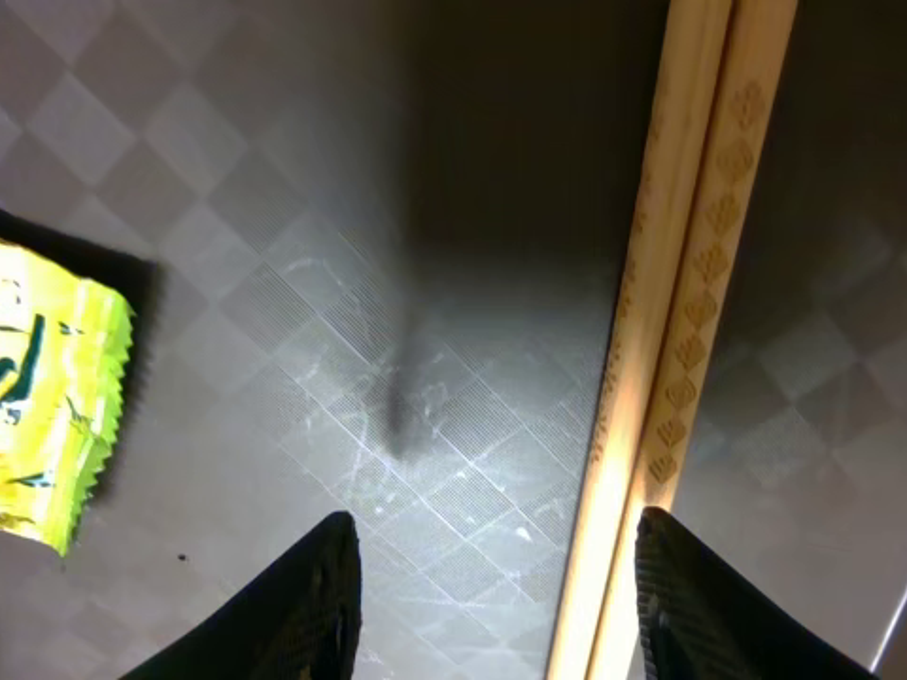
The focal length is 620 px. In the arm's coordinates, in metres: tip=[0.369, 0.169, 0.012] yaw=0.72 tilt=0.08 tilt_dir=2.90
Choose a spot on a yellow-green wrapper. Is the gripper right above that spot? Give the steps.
Yellow-green wrapper: at (8, 331)
Where the gripper would land: (489, 483)
Error right in the picture ≈ -0.083 m
Error up in the picture ≈ 0.029 m
Picture right, in the arm's axes = (cos(yaw), sin(yaw)) = (cos(0.72), sin(0.72)) = (0.752, 0.659)
Picture up, in the arm's axes = (-sin(yaw), cos(yaw)) = (-0.659, 0.752)
Move = error right × picture right + error up × picture up = -0.083 × (0.752, 0.659) + 0.029 × (-0.659, 0.752) = (-0.082, -0.033) m
Target = tip + move = (0.369, 0.169) + (-0.082, -0.033) = (0.287, 0.136) m
Length of the move = √((-0.082)² + (-0.033)²) = 0.088 m
Lined up (within 0.02 m)? 0.088 ≥ 0.02, so no
